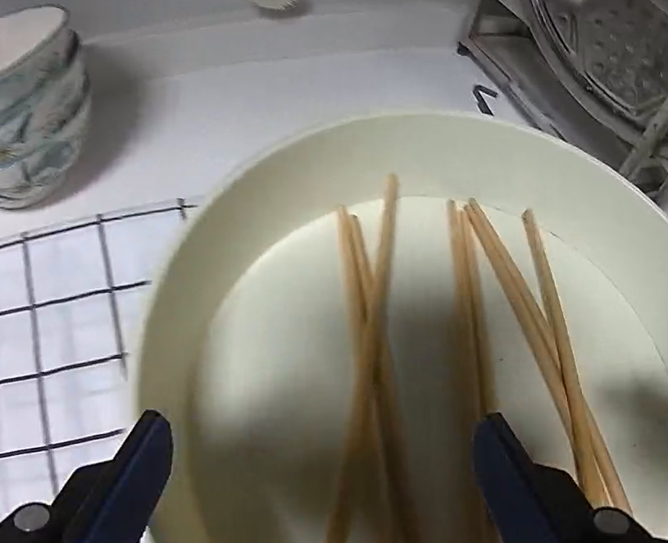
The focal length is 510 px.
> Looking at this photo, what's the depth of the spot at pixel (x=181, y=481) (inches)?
6.9
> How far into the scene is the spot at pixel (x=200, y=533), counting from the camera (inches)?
6.6
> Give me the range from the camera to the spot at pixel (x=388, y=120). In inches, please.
9.5
